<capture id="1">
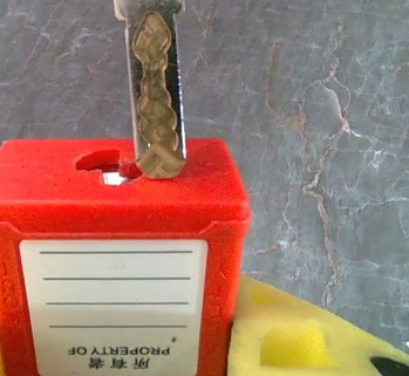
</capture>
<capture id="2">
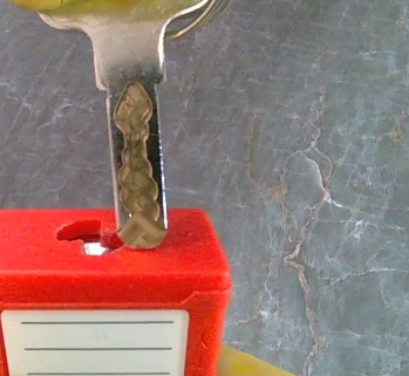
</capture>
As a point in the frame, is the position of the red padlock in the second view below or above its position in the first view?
below
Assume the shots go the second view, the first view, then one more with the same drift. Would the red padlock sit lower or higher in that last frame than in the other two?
higher
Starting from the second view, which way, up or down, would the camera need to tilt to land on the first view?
down
